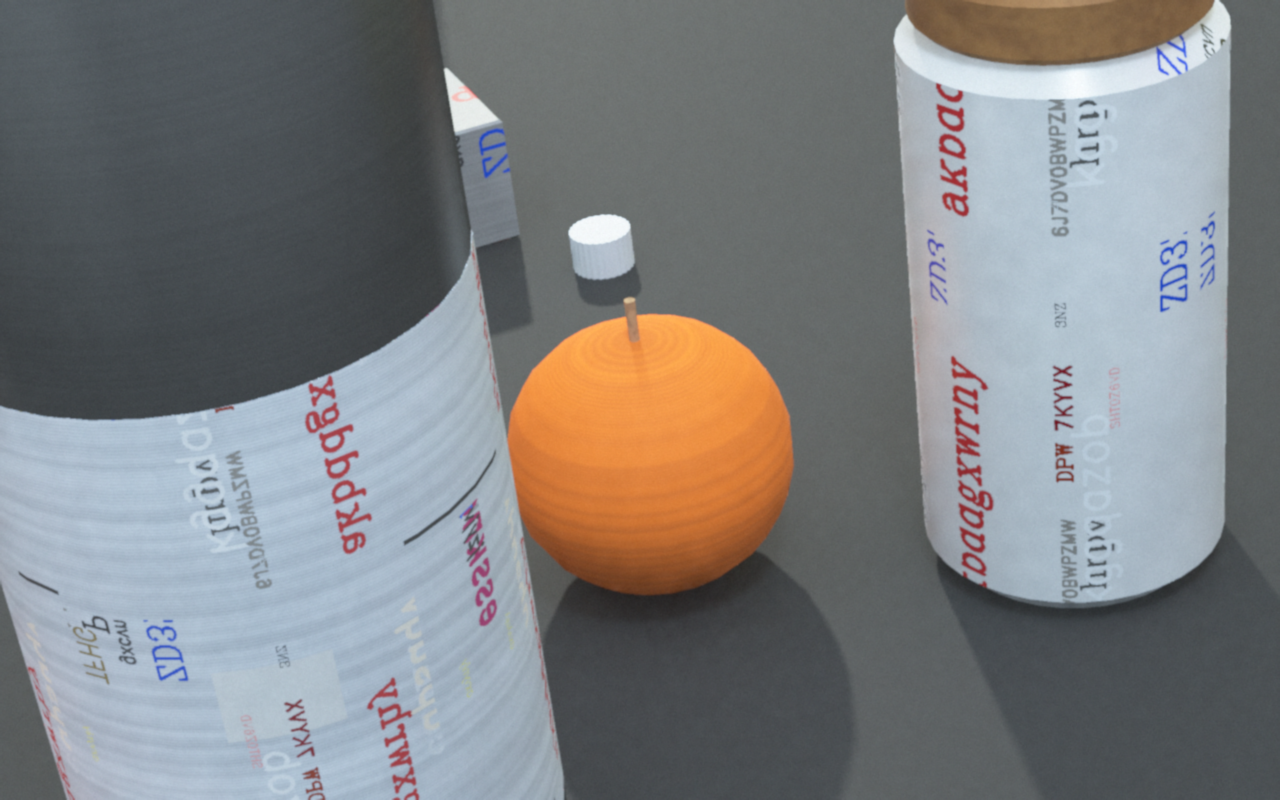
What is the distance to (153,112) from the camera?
33.4cm

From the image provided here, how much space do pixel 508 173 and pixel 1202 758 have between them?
1.000ft

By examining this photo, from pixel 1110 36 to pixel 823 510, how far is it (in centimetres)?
16.1

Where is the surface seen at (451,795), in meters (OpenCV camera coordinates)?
(-0.032, 0.066, 0.410)

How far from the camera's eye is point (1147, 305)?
50.4cm

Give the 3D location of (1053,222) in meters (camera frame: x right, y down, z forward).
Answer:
(0.083, -0.036, 0.493)

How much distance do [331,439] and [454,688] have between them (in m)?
0.056

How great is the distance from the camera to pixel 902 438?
61.7 cm

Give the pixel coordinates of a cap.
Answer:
(601, 247)

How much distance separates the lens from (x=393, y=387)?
372 millimetres

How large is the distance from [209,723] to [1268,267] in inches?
14.96

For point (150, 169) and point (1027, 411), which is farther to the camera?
point (1027, 411)

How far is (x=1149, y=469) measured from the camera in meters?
0.525

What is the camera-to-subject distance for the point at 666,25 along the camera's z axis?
33.92 inches

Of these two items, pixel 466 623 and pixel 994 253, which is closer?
pixel 466 623

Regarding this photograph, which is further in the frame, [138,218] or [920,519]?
[920,519]

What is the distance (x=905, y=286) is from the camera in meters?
0.683

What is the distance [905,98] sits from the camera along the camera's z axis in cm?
50.6
